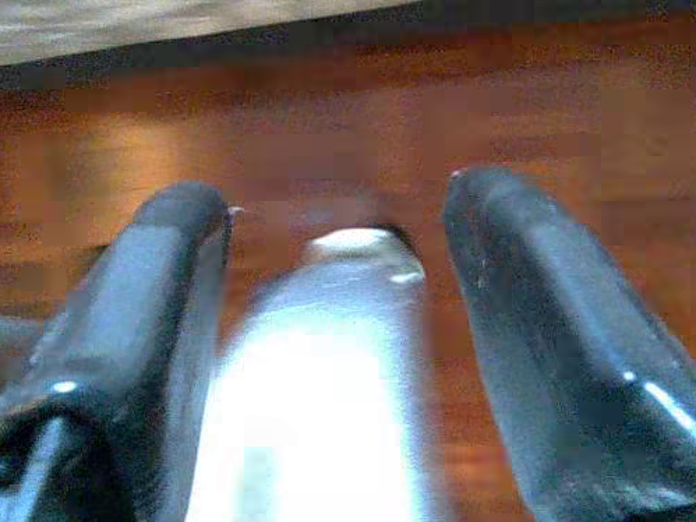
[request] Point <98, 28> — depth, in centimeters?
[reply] I'd say 44.4cm.
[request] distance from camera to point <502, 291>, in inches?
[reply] Its depth is about 2.9in.
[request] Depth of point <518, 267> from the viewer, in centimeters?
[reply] Around 7.0cm.
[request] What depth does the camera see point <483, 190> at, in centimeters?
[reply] The depth is 8.3cm.
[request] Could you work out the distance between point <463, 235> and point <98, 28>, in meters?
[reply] Looks like 0.461m.
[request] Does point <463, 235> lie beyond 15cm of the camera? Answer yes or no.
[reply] No.
